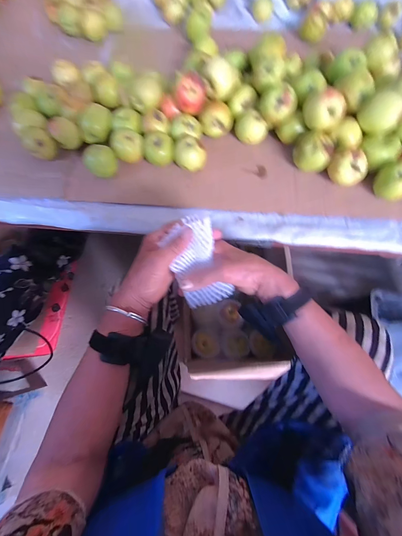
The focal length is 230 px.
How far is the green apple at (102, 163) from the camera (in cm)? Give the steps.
Edges: (82, 161), (117, 161)
Actual span ≈ 7.0 cm
Span in pixels = 117 − 82 = 35 px
Distance = focal length × actual span ÷ span in pixels = 230 × 7.0 ÷ 35 = 46.0 cm
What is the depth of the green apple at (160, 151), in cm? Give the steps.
Edges: (158, 131), (158, 166)
Actual span ≈ 6.9 cm
Span in pixels = 166 − 131 = 35 px
Distance = focal length × actual span ÷ span in pixels = 230 × 6.9 ÷ 35 = 45.3 cm
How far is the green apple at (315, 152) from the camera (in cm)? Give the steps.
Edges: (292, 152), (333, 152)
Actual span ≈ 8.0 cm
Span in pixels = 333 − 292 = 41 px
Distance = focal length × actual span ÷ span in pixels = 230 × 8.0 ÷ 41 = 44.9 cm
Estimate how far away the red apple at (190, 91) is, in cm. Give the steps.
Edges: (190, 73), (190, 114)
Actual span ≈ 8.1 cm
Span in pixels = 114 − 73 = 41 px
Distance = focal length × actual span ÷ span in pixels = 230 × 8.1 ÷ 41 = 45.4 cm
